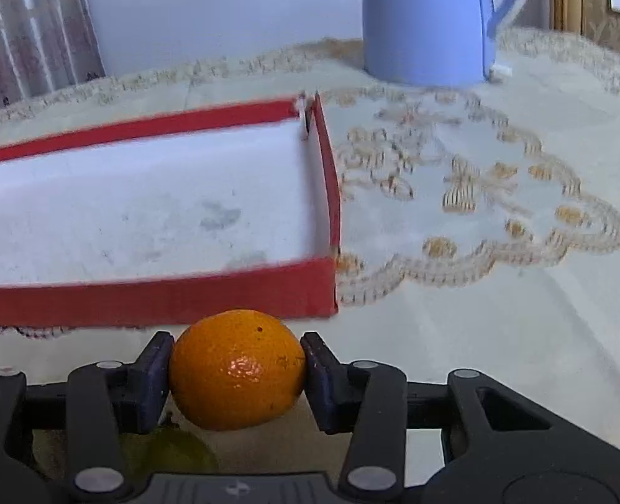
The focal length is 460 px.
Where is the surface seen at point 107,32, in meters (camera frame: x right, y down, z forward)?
(-0.569, -0.639, 1.143)

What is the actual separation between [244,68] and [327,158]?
1.159 ft

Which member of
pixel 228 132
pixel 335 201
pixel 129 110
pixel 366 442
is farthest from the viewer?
pixel 129 110

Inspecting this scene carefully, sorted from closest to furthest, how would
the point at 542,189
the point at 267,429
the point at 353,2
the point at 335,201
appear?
1. the point at 267,429
2. the point at 335,201
3. the point at 542,189
4. the point at 353,2

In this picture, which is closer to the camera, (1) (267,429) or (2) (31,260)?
(1) (267,429)

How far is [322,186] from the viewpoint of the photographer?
26.5 centimetres

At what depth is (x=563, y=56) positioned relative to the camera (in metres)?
0.55

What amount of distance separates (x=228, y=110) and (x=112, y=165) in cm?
10.3

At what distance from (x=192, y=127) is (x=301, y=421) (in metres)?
0.25

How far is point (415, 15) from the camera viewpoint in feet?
1.36

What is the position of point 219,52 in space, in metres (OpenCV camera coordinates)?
(-0.223, -0.517, 1.112)

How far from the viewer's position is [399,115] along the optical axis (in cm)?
38.8

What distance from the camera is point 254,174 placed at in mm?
310

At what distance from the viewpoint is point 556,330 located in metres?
0.19

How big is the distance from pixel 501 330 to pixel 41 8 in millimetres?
1345

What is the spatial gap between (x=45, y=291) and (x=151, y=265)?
2.68 inches

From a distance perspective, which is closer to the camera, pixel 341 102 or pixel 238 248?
pixel 238 248

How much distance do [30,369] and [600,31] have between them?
1027 millimetres

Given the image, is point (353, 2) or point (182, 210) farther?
point (353, 2)

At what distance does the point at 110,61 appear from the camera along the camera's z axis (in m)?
1.20

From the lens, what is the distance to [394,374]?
0.10 m

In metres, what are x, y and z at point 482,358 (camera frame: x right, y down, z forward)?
(0.073, 0.044, 0.183)

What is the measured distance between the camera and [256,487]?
5.7 cm
